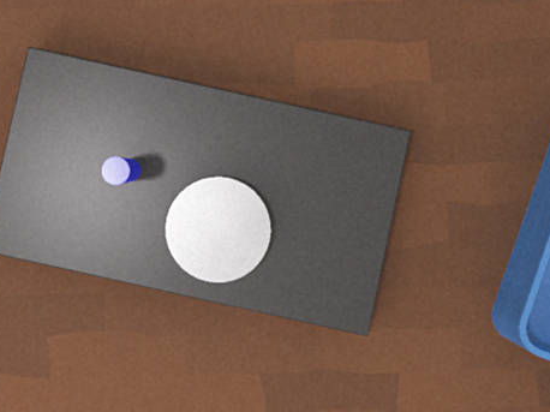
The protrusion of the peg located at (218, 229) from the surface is 1 centimetre.
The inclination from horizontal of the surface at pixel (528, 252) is 90 degrees.
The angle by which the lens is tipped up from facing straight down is 5 degrees.
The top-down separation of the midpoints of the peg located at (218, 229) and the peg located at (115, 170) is 4 centimetres.
